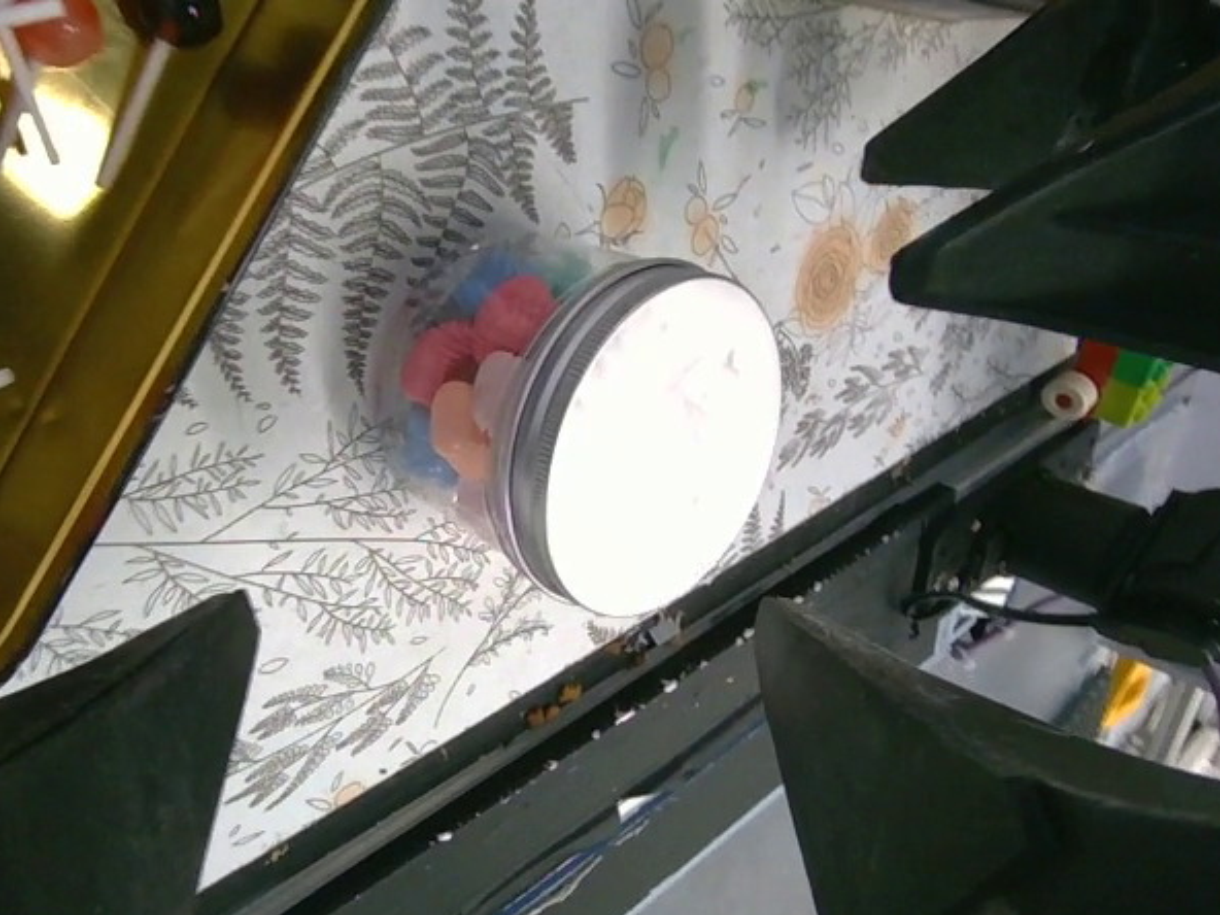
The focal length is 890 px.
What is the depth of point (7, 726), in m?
0.088
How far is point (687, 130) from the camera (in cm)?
26.3
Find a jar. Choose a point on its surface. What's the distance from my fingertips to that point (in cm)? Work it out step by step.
Where the fingertips would meet: pixel (500, 616), depth ~ 14.9 cm
Jar: pixel (571, 365), depth ~ 17.8 cm
Forward = object depth - fingertip depth = 17.8 - 14.9 = 2.9 cm
Right of the fingertips ~ 1.4 cm
Down from the fingertips ~ -4.6 cm
Total distance = sqrt(forward**2 + right**2 + down**2) = sqrt(2.9**2 + 1.4**2 + (-4.6)**2) = 5.6 cm
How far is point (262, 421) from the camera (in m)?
0.210
